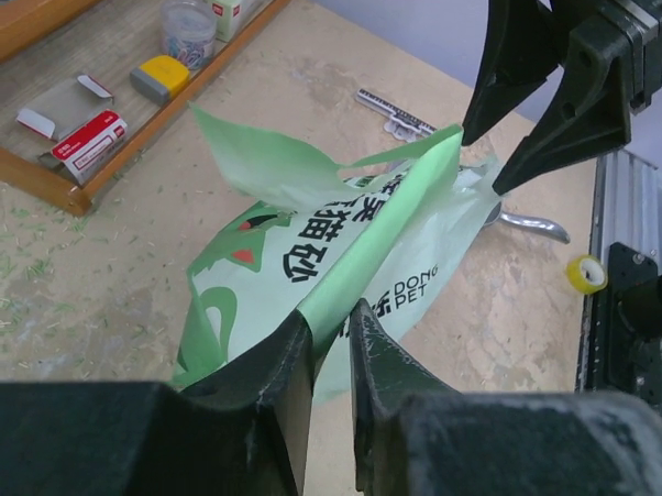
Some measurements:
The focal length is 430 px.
Does moving the grey metal scoop @ (543,227) leftward, as the camera sees it, eat into the gap between it and the long white plastic clip @ (401,124)?
Answer: yes
Which side of the long white plastic clip @ (401,124), left or right in the image, would need padding to protect it from a sideways knock against the grey metal scoop @ (543,227)?
Answer: right
Which is safer from a crop that removes the top part of the photo, the long white plastic clip @ (401,124) or the grey metal scoop @ (543,227)?
Answer: the grey metal scoop
